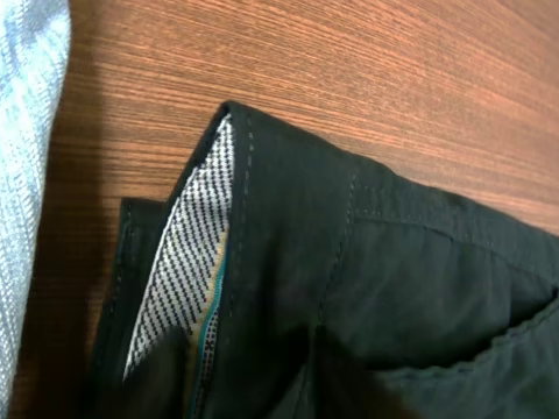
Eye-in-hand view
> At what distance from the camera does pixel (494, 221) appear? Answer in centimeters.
20.6 cm
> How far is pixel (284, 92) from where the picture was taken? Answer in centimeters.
15.4 cm
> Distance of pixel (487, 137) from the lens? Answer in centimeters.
22.8 cm
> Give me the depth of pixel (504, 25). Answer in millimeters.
259 mm
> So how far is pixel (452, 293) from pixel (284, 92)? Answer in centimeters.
11.9 cm
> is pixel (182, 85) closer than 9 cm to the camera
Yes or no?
no
